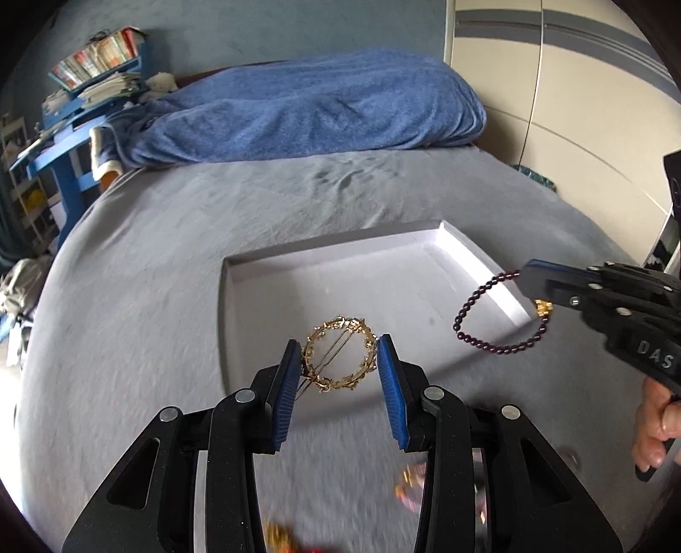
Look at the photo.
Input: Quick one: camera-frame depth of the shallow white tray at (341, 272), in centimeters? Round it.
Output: 30cm
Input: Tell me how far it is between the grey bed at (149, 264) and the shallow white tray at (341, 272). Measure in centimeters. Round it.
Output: 28cm
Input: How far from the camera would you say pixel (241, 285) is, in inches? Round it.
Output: 11in
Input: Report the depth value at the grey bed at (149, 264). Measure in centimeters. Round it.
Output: 31cm
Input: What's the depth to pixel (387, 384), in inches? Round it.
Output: 4in
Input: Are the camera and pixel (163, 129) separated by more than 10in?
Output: Yes
